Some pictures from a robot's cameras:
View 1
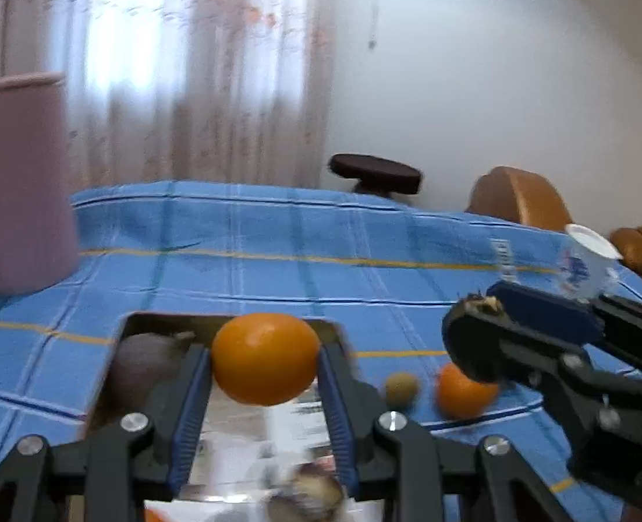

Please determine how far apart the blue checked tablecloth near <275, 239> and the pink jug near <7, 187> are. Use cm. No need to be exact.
30
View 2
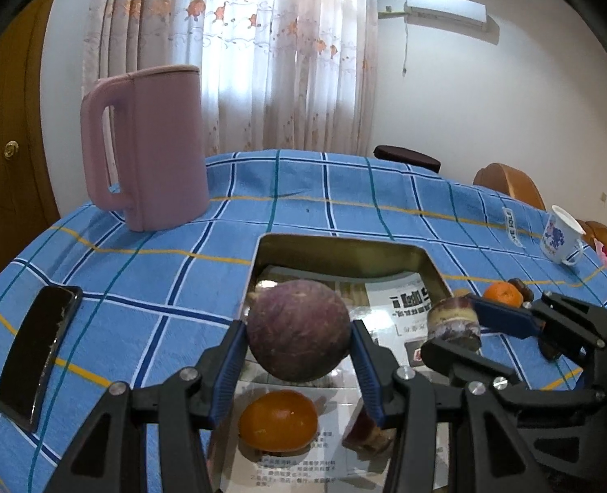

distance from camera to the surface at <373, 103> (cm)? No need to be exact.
212
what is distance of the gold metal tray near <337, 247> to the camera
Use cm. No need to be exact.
22
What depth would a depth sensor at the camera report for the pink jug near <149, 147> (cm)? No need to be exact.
24
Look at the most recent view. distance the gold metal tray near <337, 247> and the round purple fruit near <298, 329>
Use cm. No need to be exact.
13
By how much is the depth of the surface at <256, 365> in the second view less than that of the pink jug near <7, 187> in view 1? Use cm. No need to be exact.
7
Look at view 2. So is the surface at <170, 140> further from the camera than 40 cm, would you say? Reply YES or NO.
NO
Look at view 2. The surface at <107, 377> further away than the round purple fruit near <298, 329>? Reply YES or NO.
YES
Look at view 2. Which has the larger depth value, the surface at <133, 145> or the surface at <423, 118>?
surface at <423, 118>
